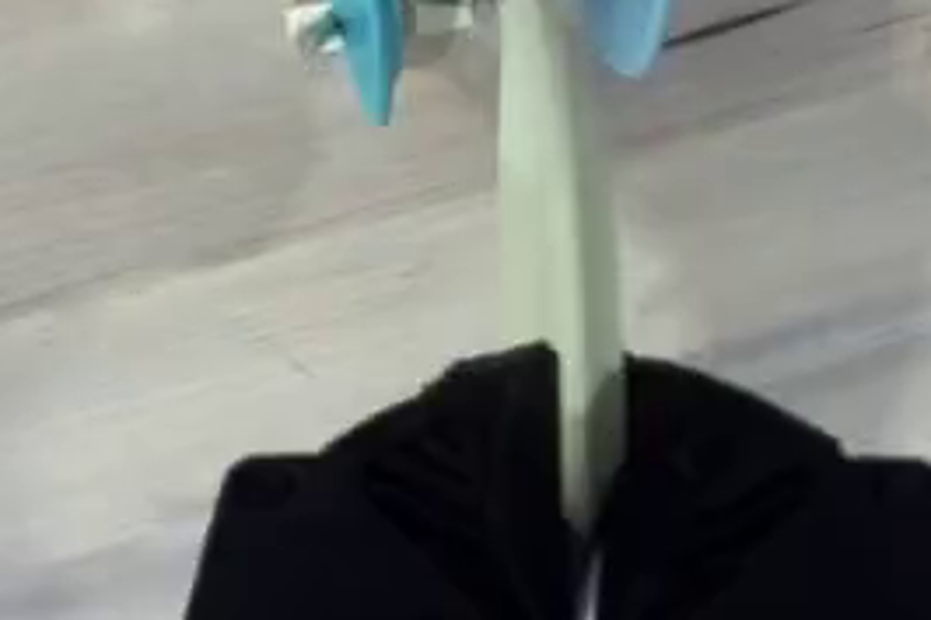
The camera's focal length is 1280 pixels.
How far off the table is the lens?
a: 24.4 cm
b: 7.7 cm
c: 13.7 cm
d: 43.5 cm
d
